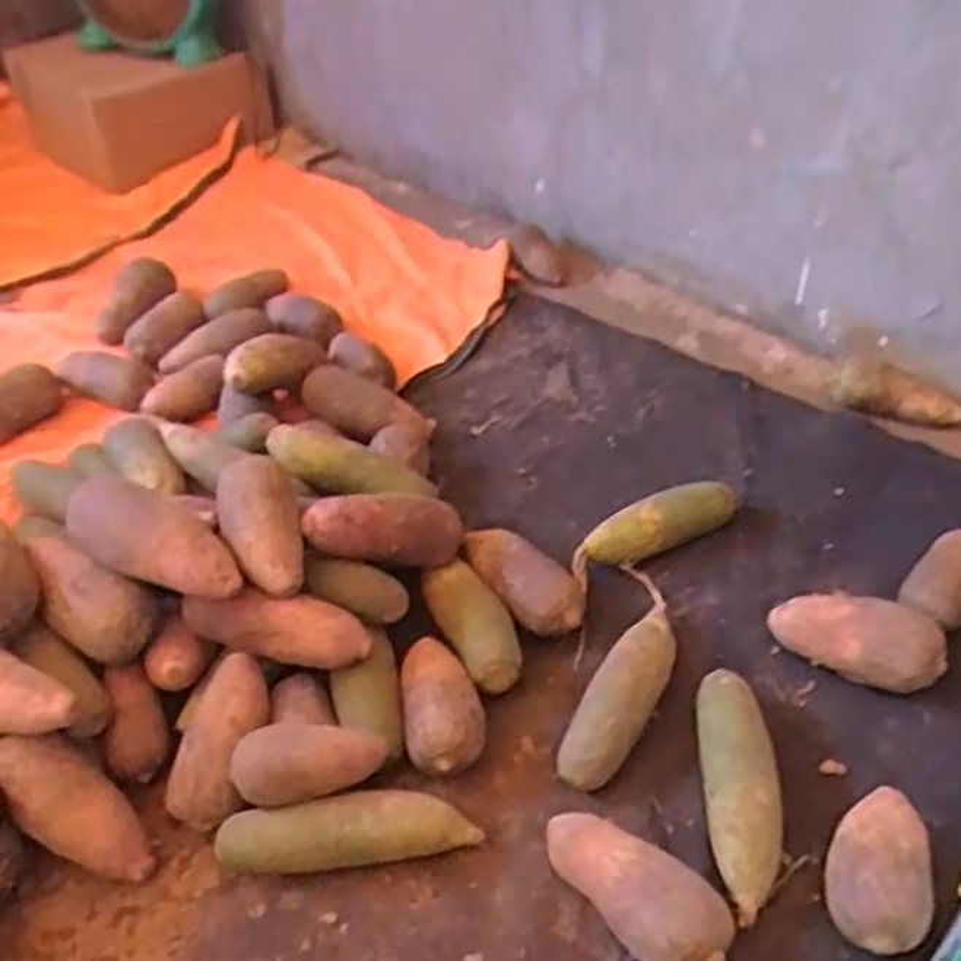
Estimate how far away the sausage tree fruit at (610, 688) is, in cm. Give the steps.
Opposite edges: (666, 611), (573, 788)
Actual size ≈ 18.1 cm
Apparent size = √((666 − 573)² + (788 − 611)²) = 200 px
Focal length ≈ 930 px
Depth = focal length × actual size / apparent size = 930 × 18.1 / 200 = 84.2 cm
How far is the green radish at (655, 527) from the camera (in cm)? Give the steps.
Opposite edges: (573, 560), (734, 491)
Actual size ≈ 18.7 cm
Apparent size = √((734 − 573)² + (560 − 491)²) = 175 px
Depth = focal length × actual size / apparent size = 930 × 18.7 / 175 = 99.4 cm
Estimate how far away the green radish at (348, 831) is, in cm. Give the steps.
Opposite edges: (212, 848), (464, 816)
Actual size ≈ 20.8 cm
Apparent size = √((464 − 212)² + (848 − 816)²) = 254 px
Depth = focal length × actual size / apparent size = 930 × 20.8 / 254 = 76.2 cm
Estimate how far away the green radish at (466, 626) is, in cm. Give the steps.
Opposite edges: (427, 570), (508, 690)
Actual size ≈ 14.2 cm
Apparent size = √((508 − 427)² + (690 − 570)²) = 145 px
Depth = focal length × actual size / apparent size = 930 × 14.2 / 145 = 91.1 cm
